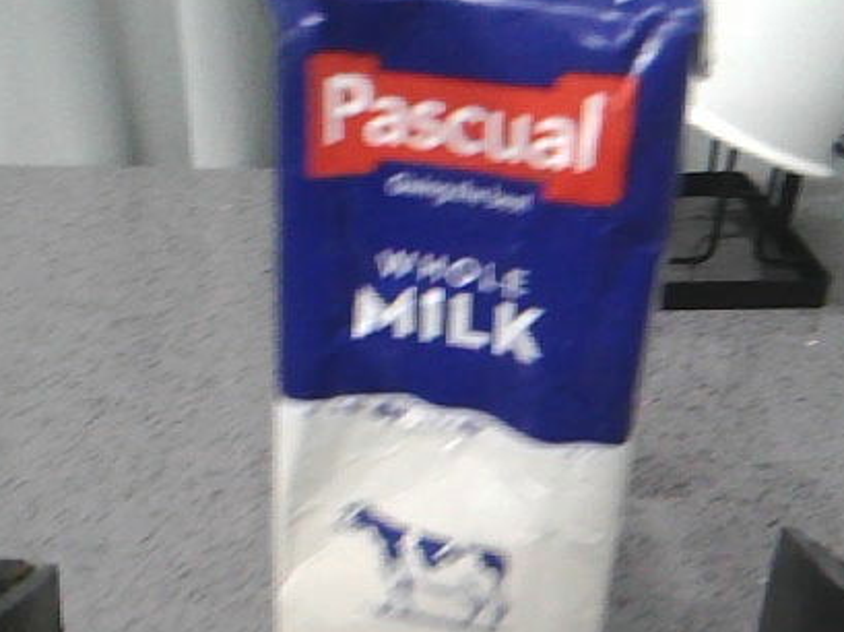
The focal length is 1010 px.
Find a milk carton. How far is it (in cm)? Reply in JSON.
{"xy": [483, 89], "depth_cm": 16.5}
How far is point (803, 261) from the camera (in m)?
0.48
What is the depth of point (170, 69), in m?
0.60
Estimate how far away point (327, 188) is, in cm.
18.1
